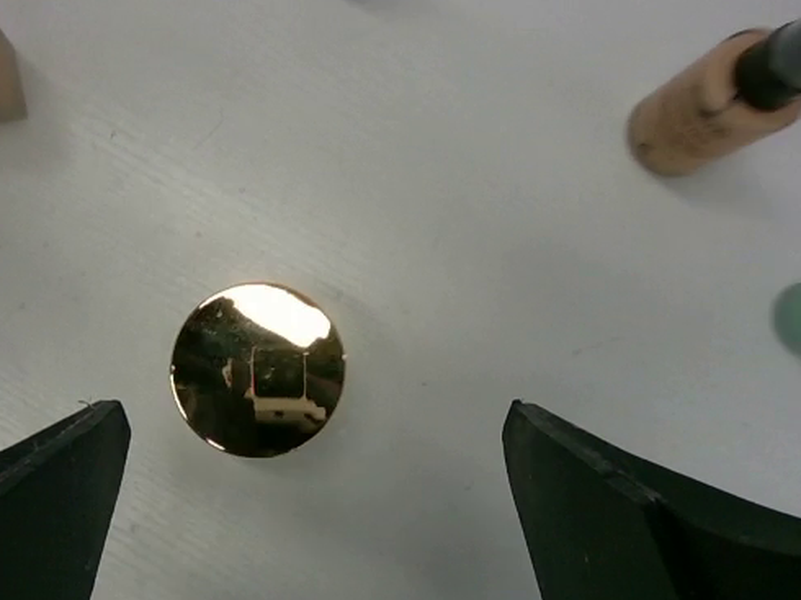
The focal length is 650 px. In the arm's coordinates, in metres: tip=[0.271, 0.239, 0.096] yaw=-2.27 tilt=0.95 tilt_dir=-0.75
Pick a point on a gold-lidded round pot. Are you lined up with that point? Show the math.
Gold-lidded round pot: at (259, 370)
Where the gripper would land, going straight down: (301, 408)
Gap right in the image: about -0.013 m
Gap up in the image: about 0.011 m
Image right, in the arm's axes = (cos(yaw), sin(yaw)) = (cos(-2.27), sin(-2.27)) = (-0.644, -0.765)
Image up, in the arm's axes = (-sin(yaw), cos(yaw)) = (0.765, -0.644)
Move = gap right * image right + gap up * image up = -0.013 * (-0.644, -0.765) + 0.011 * (0.765, -0.644) = (0.017, 0.003) m
Goal = tip + move = (0.271, 0.239) + (0.017, 0.003) = (0.288, 0.242) m
Length of the move = sqrt(0.017^2 + 0.003^2) = 0.017 m
Lined up (within 0.02 m)? 0.017 < 0.02, so yes
